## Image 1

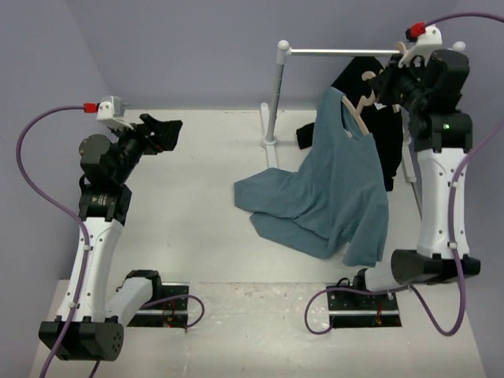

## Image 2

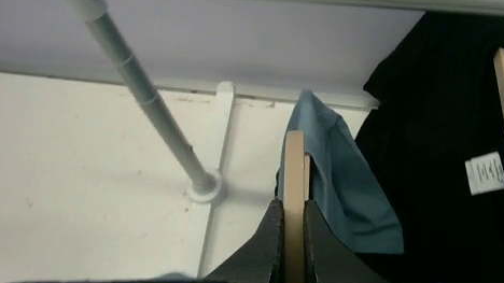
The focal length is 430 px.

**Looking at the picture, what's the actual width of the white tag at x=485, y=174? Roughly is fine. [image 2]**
approximately 3 centimeters

